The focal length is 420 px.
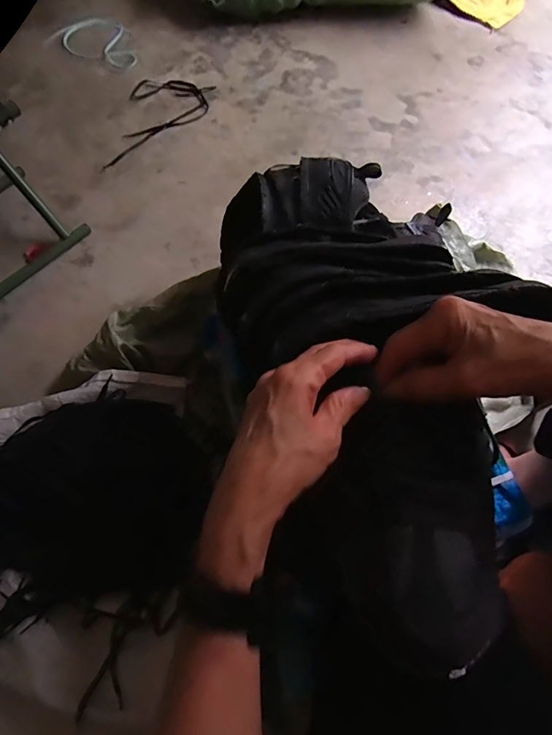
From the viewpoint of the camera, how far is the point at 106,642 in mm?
596

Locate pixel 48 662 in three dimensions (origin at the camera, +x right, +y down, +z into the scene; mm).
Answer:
(-304, 394, 560)

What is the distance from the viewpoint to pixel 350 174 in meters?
0.529

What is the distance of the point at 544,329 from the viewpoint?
0.247 meters

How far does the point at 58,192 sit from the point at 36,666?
3.098 feet

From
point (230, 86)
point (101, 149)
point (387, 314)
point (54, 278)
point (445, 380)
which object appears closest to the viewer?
point (445, 380)

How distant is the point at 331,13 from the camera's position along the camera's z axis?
4.015ft

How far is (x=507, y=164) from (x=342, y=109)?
0.443 metres

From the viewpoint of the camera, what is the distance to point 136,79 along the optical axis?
1111mm

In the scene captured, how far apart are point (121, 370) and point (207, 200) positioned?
47.3 cm

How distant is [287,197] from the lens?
533mm

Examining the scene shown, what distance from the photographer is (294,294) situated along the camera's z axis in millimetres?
361

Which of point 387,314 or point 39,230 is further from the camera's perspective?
point 39,230

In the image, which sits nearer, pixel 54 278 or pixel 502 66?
pixel 54 278

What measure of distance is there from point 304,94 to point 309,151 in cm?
23.3

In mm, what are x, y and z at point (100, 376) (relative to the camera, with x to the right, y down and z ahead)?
(-293, 15, 700)

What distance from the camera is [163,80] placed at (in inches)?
43.64

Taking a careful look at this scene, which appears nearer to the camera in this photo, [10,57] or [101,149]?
[101,149]

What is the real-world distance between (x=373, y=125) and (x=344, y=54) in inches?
11.37

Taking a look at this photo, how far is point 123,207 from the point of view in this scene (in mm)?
975

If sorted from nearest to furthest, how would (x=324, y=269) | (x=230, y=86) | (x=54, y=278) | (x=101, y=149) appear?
1. (x=324, y=269)
2. (x=54, y=278)
3. (x=101, y=149)
4. (x=230, y=86)

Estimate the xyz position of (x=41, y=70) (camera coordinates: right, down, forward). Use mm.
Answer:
(-651, -828, 1167)

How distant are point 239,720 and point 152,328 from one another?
0.622 meters
